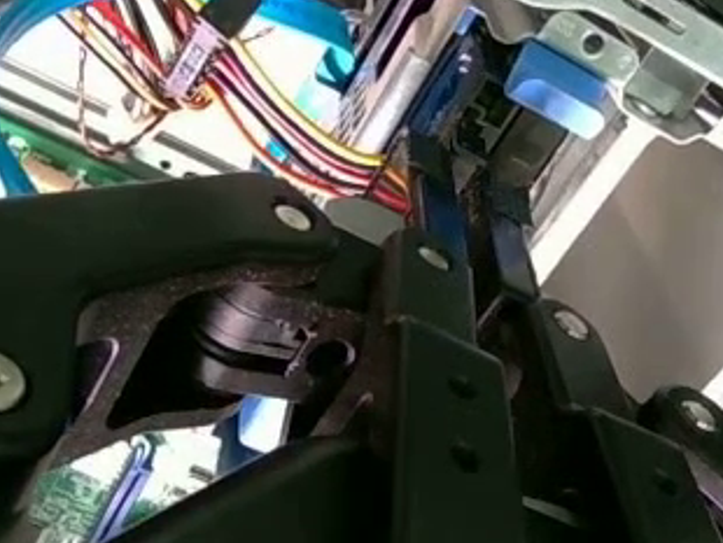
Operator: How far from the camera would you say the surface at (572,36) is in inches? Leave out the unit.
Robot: 6
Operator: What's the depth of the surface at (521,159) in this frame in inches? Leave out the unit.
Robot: 6
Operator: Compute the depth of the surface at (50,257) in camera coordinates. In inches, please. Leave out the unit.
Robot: 3
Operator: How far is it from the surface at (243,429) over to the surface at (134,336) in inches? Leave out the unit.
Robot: 4
